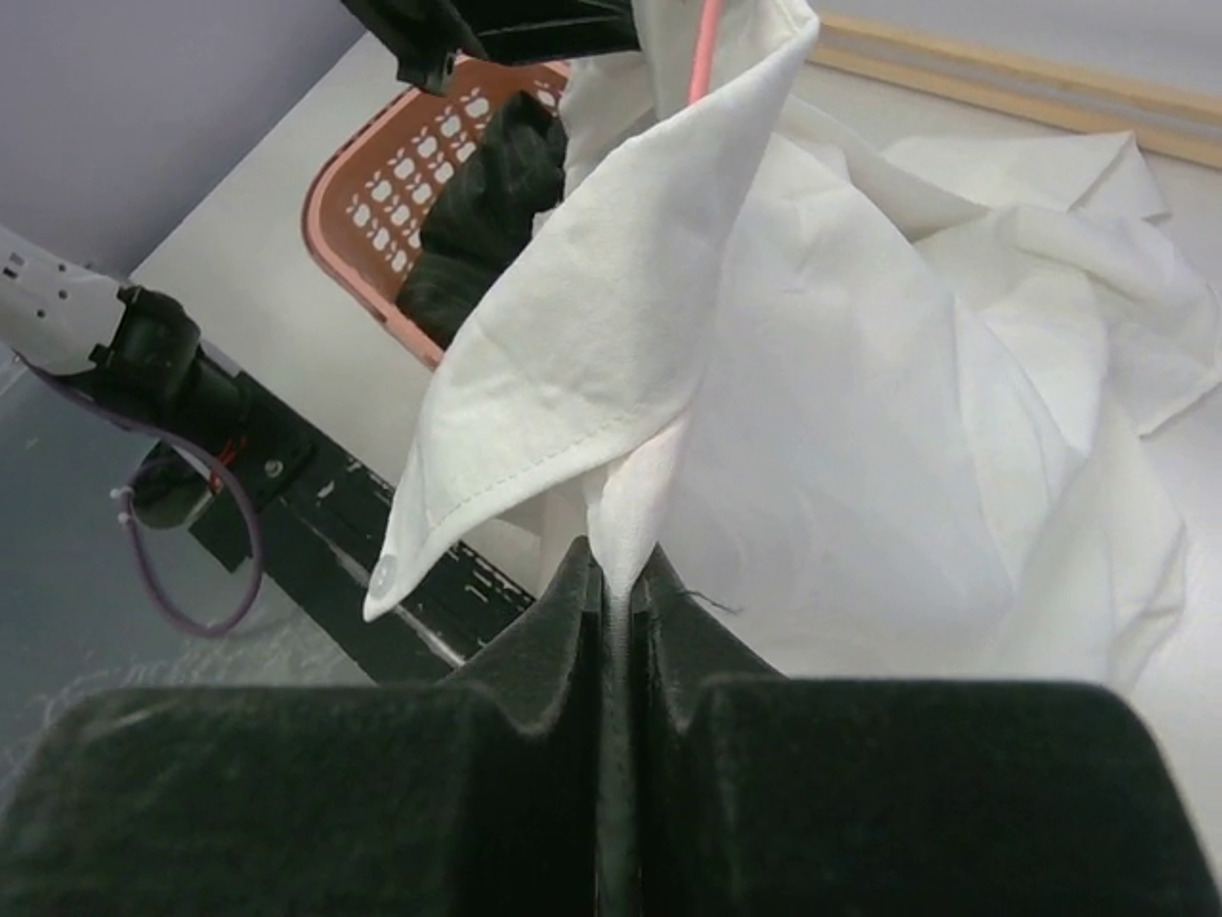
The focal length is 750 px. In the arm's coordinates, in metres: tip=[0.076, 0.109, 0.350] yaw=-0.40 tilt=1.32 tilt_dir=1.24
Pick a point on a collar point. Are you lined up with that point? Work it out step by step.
Collar point: at (615, 572)
Going straight down, the gripper lands at: (618, 548)
Gap right in the picture: about 0.008 m
Gap up in the picture: about -0.013 m
Picture right, in the arm's axes = (cos(yaw), sin(yaw)) = (cos(-0.40), sin(-0.40)) = (0.921, -0.389)
Picture up, in the arm's axes = (-sin(yaw), cos(yaw)) = (0.389, 0.921)
Move = gap right * picture right + gap up * picture up = 0.008 * (0.921, -0.389) + (-0.013) * (0.389, 0.921) = (0.002, -0.015) m
Goal = tip + move = (0.076, 0.109) + (0.002, -0.015) = (0.078, 0.094) m
Distance to move = sqrt(0.002^2 + (-0.015)^2) = 0.015 m
Lined up (within 0.02 m)? 0.015 < 0.02, so yes
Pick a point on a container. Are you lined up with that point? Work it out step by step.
Container: at (363, 211)
Going straight down, the gripper lands at: (618, 548)
Gap right in the picture: about -0.231 m
Gap up in the picture: about 0.315 m
Picture right, in the arm's axes = (cos(yaw), sin(yaw)) = (cos(-0.40), sin(-0.40)) = (0.921, -0.389)
Picture up, in the arm's axes = (-sin(yaw), cos(yaw)) = (0.389, 0.921)
Move = gap right * picture right + gap up * picture up = -0.231 * (0.921, -0.389) + 0.315 * (0.389, 0.921) = (-0.090, 0.380) m
Goal = tip + move = (0.076, 0.109) + (-0.090, 0.380) = (-0.014, 0.489) m
Distance to move = sqrt((-0.090)^2 + 0.380^2) = 0.391 m
Lined up (within 0.02 m)? 0.391 >= 0.02, so no
